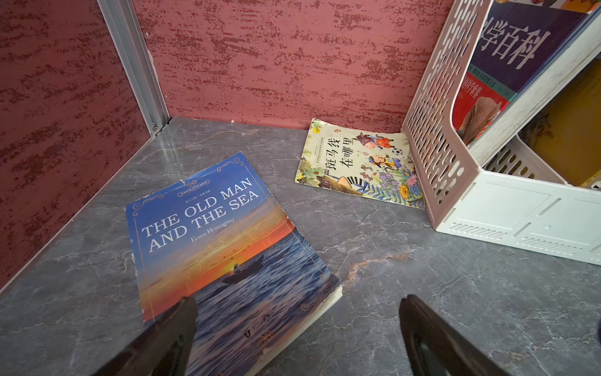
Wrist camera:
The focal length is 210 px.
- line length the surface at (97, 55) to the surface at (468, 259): 56.4 centimetres
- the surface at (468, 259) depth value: 24.0 centimetres
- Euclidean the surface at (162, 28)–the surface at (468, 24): 46.2 centimetres
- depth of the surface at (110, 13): 31.5 centimetres
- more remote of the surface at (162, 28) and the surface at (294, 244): the surface at (162, 28)
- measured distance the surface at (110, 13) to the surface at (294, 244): 42.1 centimetres
